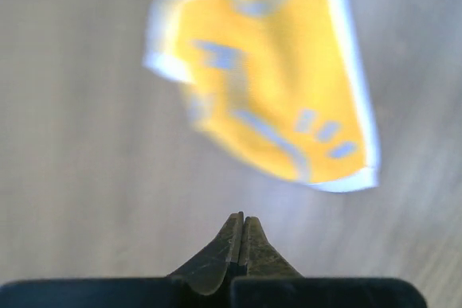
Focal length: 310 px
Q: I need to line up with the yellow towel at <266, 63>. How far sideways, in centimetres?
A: 1.4 cm right
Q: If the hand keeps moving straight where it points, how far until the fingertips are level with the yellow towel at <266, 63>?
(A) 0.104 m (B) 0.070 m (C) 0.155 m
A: C
